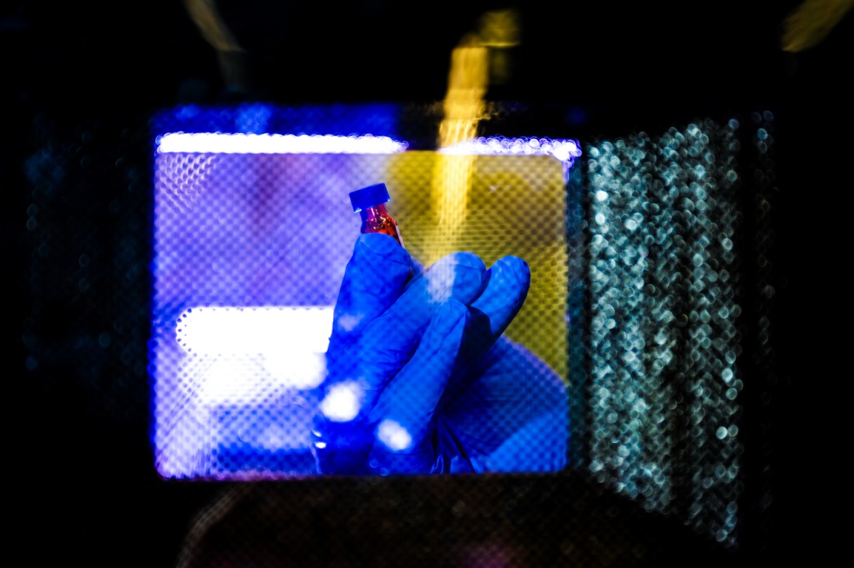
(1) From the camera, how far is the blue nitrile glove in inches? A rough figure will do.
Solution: 9 in
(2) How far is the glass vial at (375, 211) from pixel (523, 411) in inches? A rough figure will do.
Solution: 3 in
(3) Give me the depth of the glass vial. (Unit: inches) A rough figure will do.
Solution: 9 in
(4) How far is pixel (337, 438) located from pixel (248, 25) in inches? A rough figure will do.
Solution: 5 in
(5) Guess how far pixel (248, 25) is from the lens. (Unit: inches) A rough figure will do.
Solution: 8 in
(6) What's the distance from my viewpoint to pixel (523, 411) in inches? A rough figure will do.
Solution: 9 in
